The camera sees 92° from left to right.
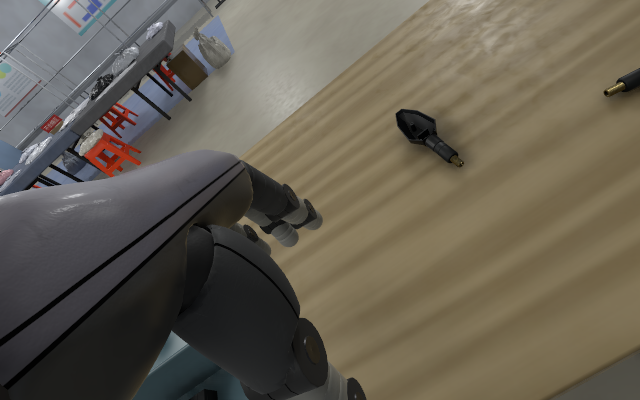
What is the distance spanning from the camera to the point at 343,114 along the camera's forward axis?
2.000 ft

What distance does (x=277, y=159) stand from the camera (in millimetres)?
652

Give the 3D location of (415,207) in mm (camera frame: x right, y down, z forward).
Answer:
(126, 10, 405)

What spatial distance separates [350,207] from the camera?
1.532 feet

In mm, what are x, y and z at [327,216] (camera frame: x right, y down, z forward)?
(12, 26, 483)

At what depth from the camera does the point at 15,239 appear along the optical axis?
4.5cm

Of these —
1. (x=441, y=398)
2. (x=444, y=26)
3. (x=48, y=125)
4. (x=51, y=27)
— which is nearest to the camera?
(x=441, y=398)

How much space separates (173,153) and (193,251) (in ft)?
11.680

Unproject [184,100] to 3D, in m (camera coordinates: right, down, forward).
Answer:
(-1.820, -1.337, 4.136)

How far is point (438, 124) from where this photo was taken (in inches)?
18.16

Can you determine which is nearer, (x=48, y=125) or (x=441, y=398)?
(x=441, y=398)

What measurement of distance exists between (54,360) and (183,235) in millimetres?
32

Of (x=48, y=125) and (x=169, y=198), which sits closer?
(x=169, y=198)

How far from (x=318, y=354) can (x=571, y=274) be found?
0.959ft

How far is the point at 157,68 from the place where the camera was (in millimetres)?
3612

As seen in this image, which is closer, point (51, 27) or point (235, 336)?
point (235, 336)

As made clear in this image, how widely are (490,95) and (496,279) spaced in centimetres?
27.0

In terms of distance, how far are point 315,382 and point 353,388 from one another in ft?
0.102

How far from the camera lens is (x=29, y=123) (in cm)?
841.5

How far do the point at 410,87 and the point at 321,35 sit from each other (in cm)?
262.5

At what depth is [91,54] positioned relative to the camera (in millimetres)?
7932

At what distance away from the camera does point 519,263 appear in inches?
12.04

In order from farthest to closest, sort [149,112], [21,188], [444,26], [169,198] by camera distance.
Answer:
[149,112], [21,188], [444,26], [169,198]
